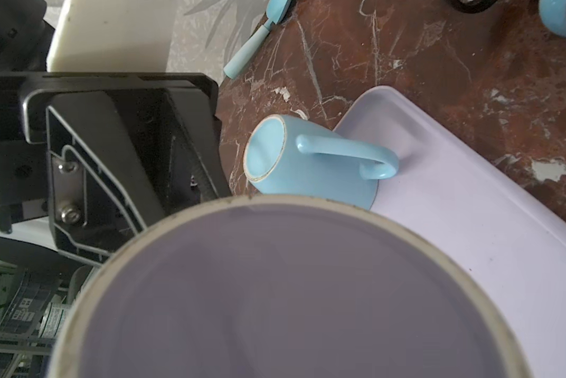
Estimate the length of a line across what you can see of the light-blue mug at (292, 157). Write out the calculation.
Physical span ≈ 12.3 cm
Endpoints: (246, 146), (379, 180)
Apparent span = √((379 − 246)² + (180 − 146)²) = 137 px
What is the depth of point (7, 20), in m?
0.179
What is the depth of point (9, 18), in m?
0.179
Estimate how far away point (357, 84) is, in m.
0.403
